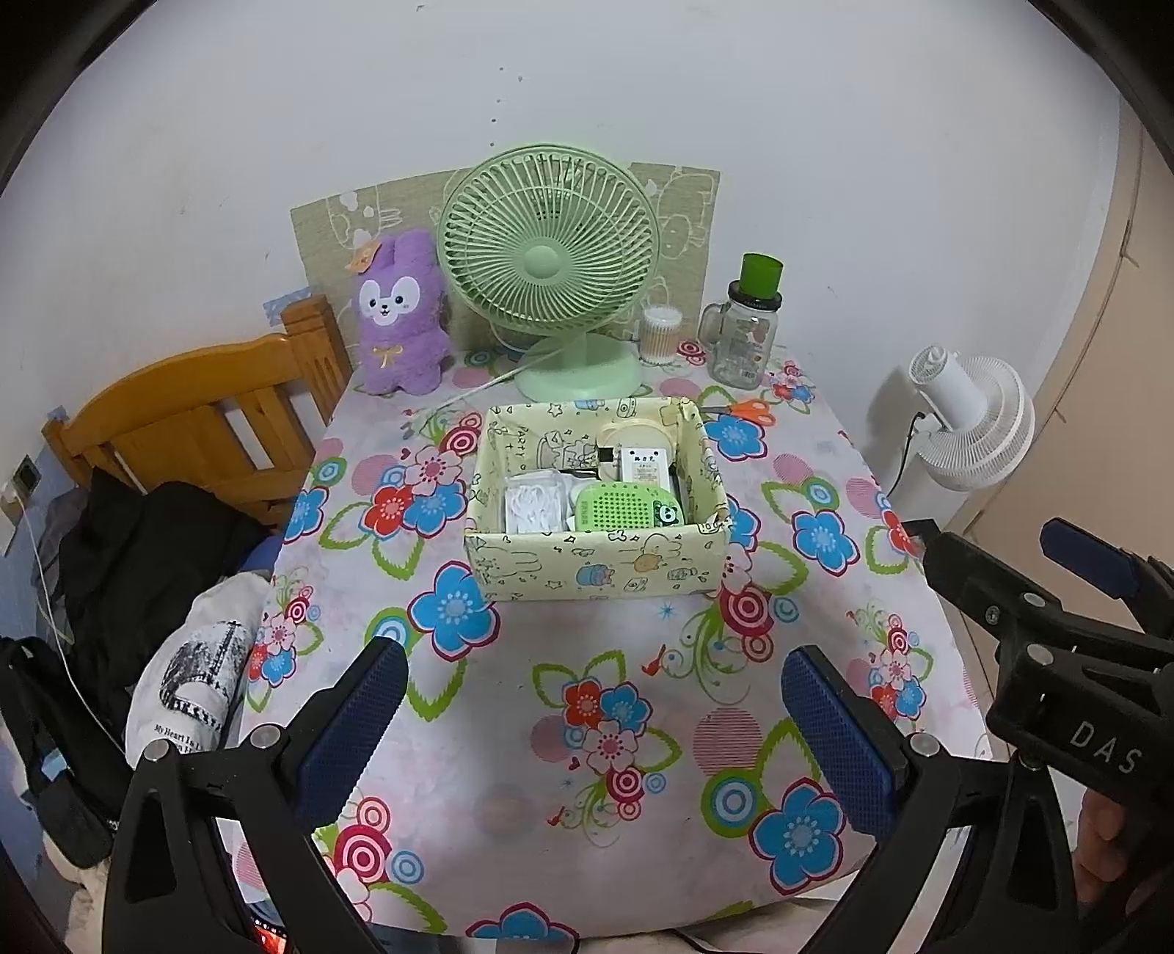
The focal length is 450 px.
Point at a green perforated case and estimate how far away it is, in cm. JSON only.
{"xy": [617, 505], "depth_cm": 38.0}
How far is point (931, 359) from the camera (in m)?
0.596
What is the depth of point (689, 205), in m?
0.512
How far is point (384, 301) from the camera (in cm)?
49.2
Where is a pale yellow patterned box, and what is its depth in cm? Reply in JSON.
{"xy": [662, 561], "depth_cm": 33.8}
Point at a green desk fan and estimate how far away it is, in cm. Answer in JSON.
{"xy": [548, 236], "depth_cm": 34.5}
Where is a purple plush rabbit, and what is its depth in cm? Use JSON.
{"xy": [401, 289], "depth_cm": 49.1}
